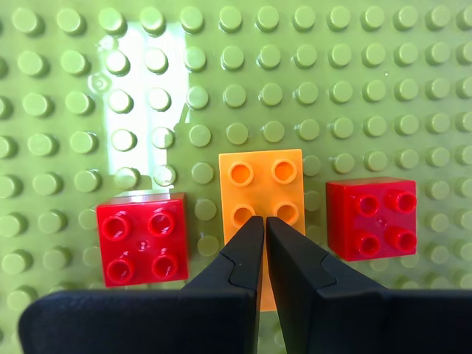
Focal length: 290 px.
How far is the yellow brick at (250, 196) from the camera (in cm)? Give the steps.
Real size: about 3.2 cm
Edge pixels: (221, 198), (303, 193)
Apparent size = sqrt((303 - 221)^2 + (198 - 193)^2) = 82 px
Distance from the camera = focal length * real size / apparent size = 290 * 3.2 / 82 = 11.3 cm
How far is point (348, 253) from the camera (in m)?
0.12
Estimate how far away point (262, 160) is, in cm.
11.1
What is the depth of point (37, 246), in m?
0.12
